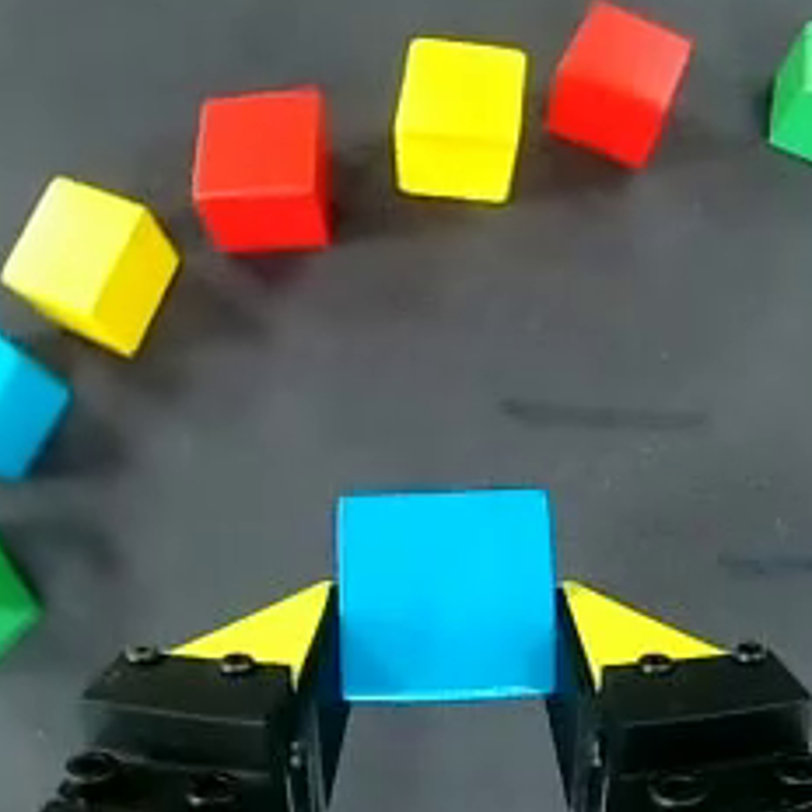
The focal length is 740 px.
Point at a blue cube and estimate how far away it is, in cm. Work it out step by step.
Location: (439, 575)
Edge pixels: (337, 596), (554, 596)
Span in pixels = 554 - 337 = 217 px
Real span: about 3.0 cm
Distance from the camera = focal length * real span / span in pixels = 740 * 3.0 / 217 = 10.2 cm
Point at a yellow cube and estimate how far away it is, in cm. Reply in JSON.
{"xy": [89, 264], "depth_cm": 15.7}
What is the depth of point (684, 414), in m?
0.182
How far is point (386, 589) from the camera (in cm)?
9.6
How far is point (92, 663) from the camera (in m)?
0.152
